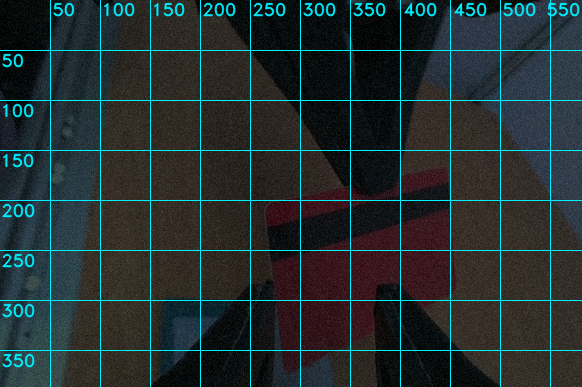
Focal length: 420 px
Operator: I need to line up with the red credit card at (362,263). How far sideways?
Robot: right by 13 mm
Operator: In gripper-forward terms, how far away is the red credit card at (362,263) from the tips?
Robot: about 43 mm
